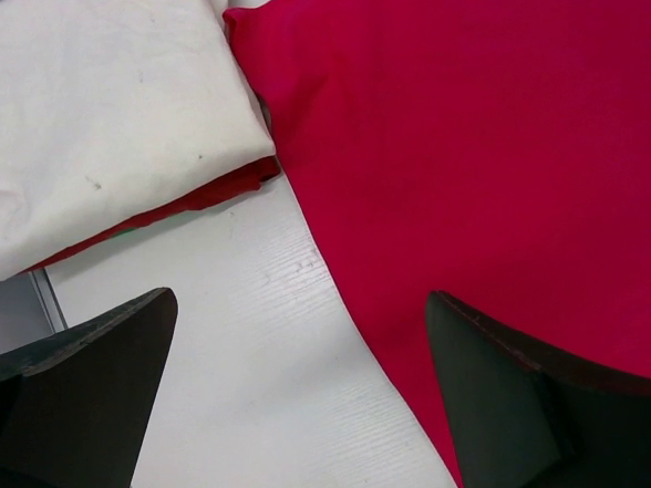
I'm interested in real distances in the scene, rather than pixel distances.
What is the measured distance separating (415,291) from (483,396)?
0.831 ft

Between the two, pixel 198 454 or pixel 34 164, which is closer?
pixel 34 164

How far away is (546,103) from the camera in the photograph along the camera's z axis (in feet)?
1.117

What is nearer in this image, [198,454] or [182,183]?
[182,183]

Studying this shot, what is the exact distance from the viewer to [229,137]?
0.307 metres

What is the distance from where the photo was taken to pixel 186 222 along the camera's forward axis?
15.36 inches

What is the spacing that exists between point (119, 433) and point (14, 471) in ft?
0.125

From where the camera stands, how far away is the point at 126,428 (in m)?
0.112

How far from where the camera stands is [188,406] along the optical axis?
380mm

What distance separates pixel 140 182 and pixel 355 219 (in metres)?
0.169

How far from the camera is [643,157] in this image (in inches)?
12.87

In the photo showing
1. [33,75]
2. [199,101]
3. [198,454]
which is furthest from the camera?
[198,454]

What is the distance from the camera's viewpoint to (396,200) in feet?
1.168

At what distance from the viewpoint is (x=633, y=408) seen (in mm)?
53

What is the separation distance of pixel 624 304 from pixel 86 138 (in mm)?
416

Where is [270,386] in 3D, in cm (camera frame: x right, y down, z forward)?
(-4.7, 12.3, 36.9)

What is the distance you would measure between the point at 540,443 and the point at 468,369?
0.112ft

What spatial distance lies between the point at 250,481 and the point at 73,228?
0.837ft

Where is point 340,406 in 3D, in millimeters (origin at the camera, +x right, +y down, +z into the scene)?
(12, 135, 358)

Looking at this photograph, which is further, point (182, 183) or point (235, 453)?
point (235, 453)

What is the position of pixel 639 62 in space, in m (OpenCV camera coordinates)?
(0.238, -0.138, 0.332)

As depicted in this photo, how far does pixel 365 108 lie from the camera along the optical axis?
36.4 centimetres

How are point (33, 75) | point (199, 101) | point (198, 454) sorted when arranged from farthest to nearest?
point (198, 454)
point (33, 75)
point (199, 101)
